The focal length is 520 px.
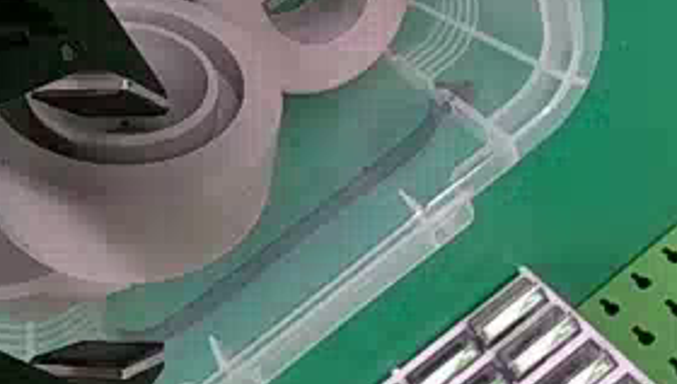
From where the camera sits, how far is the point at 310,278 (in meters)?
0.203

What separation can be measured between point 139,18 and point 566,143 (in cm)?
36.6

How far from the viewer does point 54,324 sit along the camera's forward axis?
238 millimetres

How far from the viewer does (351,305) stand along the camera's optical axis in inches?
8.31

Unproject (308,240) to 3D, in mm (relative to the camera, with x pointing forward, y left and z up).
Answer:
(219, 12, -20)

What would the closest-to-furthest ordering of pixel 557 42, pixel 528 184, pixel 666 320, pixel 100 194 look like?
1. pixel 100 194
2. pixel 557 42
3. pixel 528 184
4. pixel 666 320

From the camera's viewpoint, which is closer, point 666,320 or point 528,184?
point 528,184

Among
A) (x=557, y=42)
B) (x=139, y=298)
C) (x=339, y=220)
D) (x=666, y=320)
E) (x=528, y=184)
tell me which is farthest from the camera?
(x=666, y=320)

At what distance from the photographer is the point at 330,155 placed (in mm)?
249

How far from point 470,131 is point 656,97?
0.353 meters

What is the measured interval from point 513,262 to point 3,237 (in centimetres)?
41.7

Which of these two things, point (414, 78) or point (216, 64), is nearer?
point (216, 64)

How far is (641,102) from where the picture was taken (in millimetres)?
455

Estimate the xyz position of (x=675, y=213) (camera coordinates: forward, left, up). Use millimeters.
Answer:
(590, -406, -25)

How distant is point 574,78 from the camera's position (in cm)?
19.1

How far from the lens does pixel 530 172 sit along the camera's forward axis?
44.0 centimetres

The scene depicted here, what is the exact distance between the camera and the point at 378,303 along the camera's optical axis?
1.452 ft

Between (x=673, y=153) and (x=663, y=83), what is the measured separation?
10.5 cm

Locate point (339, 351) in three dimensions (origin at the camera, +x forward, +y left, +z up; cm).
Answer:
(45.2, -0.2, -14.0)

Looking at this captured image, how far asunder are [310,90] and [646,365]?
1.654 ft

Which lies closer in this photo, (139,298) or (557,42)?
(557,42)

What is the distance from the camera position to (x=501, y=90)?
0.682ft

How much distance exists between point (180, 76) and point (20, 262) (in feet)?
0.307
